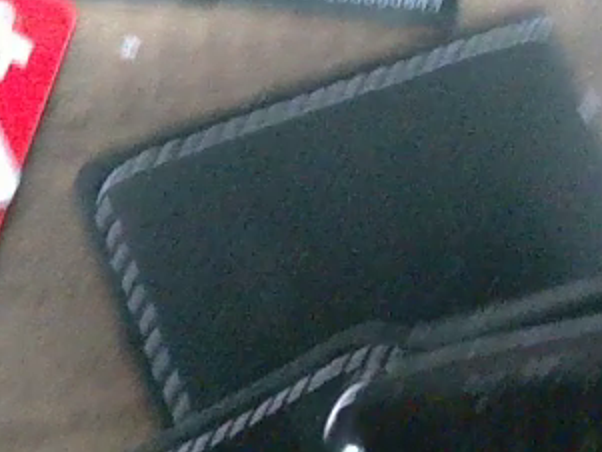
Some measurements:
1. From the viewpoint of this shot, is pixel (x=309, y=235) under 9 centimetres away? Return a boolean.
false
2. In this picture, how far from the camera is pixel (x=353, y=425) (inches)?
4.1 inches
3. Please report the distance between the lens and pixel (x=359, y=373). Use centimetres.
10.5 centimetres
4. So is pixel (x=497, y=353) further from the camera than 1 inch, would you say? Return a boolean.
true
